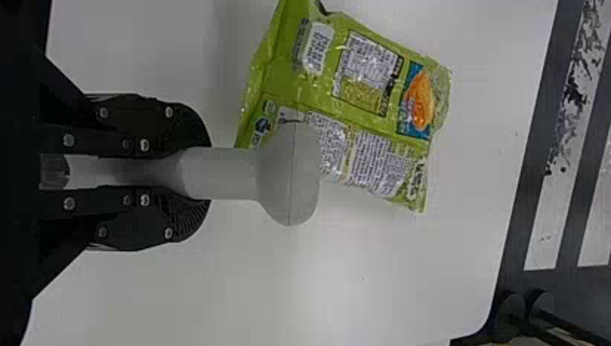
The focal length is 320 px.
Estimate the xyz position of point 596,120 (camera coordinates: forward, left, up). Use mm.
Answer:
(2177, -2011, 363)

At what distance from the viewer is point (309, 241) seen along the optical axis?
1.111 feet

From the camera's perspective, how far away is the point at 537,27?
0.467 metres

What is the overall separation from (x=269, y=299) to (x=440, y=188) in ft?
0.841

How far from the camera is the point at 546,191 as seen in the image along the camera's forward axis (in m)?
2.006

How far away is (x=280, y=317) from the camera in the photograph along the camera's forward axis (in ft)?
1.100

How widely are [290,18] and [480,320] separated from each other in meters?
0.527

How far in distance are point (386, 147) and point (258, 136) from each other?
0.404ft

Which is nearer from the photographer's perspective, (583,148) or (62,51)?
(62,51)

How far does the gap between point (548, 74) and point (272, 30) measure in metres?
2.181

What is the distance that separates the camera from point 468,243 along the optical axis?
464 mm

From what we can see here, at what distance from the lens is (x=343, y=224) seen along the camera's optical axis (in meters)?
0.356

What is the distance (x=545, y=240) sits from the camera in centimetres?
209.1

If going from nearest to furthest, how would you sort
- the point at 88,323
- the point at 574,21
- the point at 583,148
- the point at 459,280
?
the point at 88,323 < the point at 459,280 < the point at 574,21 < the point at 583,148

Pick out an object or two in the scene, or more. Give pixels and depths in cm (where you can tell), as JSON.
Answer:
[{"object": "scanner", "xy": [289, 173]}, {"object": "green bag", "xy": [360, 104], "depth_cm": 28.0}]

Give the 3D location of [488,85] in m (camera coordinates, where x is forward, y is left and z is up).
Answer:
(0.436, -0.253, 0.121)

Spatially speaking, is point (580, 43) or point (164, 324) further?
point (580, 43)

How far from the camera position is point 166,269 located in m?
0.277
